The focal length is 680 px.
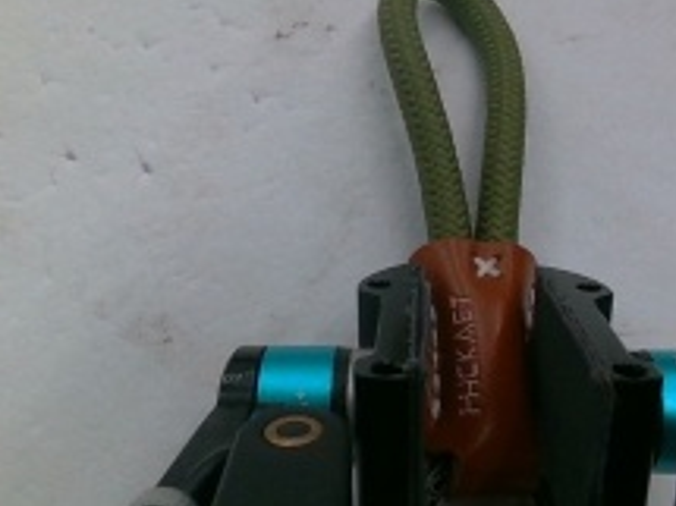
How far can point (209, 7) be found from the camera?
0.481 ft

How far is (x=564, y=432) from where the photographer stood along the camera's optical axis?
0.078 metres

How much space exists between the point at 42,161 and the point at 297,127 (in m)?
0.047

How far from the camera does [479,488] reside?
87mm

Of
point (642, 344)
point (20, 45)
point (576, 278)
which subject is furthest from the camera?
point (20, 45)

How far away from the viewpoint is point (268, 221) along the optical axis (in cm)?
12.6

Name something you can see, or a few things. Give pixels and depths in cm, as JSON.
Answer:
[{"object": "white worktop", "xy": [33, 105], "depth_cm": 13.8}]

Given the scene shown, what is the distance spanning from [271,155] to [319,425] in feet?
0.230

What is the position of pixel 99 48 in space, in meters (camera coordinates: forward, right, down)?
(0.143, -0.047, -0.040)

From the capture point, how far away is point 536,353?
0.292ft

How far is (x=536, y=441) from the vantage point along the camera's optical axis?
87mm

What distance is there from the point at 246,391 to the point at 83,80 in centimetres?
8.5

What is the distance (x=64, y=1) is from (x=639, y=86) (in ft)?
0.389

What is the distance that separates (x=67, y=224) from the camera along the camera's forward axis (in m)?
0.128

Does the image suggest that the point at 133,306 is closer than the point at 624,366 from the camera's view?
No

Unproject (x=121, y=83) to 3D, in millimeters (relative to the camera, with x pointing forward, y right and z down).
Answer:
(140, -41, -33)

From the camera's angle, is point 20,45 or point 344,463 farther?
point 20,45

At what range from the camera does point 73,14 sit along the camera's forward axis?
14.7cm
